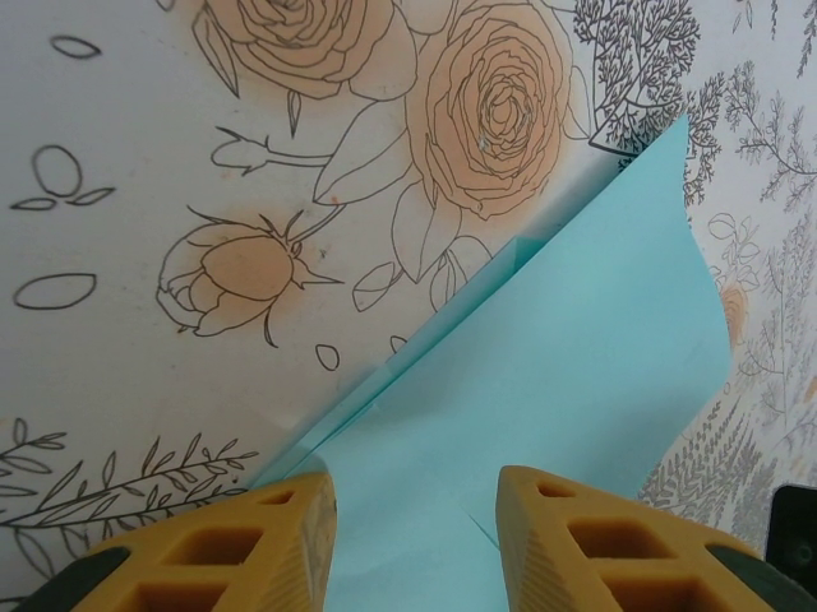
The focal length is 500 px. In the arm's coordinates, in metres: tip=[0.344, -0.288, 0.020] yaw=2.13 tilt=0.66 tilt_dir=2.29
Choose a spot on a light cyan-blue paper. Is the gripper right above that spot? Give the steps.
Light cyan-blue paper: at (575, 375)
Spot straight below the gripper: (385, 469)
Error right in the picture ~ 0.058 m
Error up in the picture ~ 0.003 m
Picture right, in the arm's axes = (cos(yaw), sin(yaw)) = (cos(2.13), sin(2.13)) = (-0.531, 0.848)
Picture up, in the arm's axes = (-sin(yaw), cos(yaw)) = (-0.848, -0.531)
Move = error right * picture right + error up * picture up = 0.058 * (-0.531, 0.848) + 0.003 * (-0.848, -0.531) = (-0.033, 0.048) m
New position = tip + move = (0.344, -0.288) + (-0.033, 0.048) = (0.311, -0.240) m
Length of the move = sqrt((-0.033)**2 + 0.048**2) = 0.058 m
Lined up (within 0.02 m)? 0.058 >= 0.02, so no
